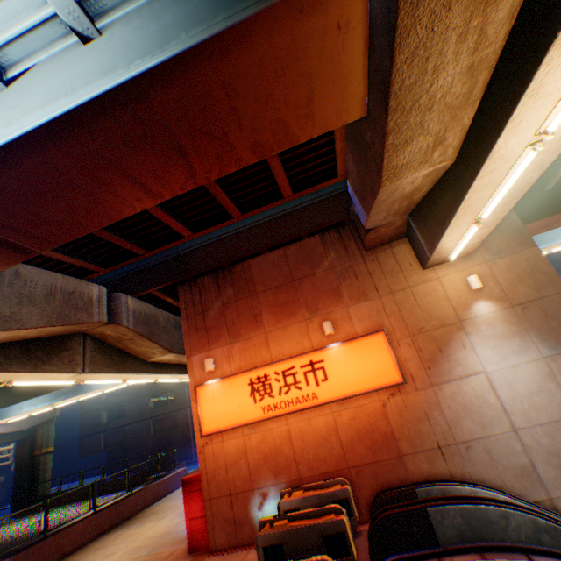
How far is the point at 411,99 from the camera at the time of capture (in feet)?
12.8

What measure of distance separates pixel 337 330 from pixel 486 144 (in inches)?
253

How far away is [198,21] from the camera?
3.53m

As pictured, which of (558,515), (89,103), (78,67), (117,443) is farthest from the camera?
(117,443)

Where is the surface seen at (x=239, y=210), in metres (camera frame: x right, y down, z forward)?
(-1.33, -2.27, 9.15)

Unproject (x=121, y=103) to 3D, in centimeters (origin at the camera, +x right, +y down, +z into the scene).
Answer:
(-216, -239, 380)

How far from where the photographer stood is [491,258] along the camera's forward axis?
29.0 feet

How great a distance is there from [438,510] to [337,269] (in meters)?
6.78

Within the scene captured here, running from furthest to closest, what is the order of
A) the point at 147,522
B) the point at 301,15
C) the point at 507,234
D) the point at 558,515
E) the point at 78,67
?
1. the point at 147,522
2. the point at 507,234
3. the point at 558,515
4. the point at 78,67
5. the point at 301,15

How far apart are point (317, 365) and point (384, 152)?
21.5 feet

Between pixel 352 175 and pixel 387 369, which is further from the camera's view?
pixel 387 369

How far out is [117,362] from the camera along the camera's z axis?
39.1 ft

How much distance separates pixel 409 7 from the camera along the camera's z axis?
288 cm

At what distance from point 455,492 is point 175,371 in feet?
43.6

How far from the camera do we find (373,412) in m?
8.36

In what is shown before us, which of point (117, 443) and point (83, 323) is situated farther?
point (117, 443)

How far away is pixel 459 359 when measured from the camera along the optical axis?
8.20 m

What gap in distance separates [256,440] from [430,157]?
29.6 ft

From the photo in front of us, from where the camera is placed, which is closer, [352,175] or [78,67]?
[78,67]

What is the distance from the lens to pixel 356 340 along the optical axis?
352 inches

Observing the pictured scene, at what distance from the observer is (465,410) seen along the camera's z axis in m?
7.79

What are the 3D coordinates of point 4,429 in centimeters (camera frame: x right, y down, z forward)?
(-2369, 1285, 2411)

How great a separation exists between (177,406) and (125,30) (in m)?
38.9
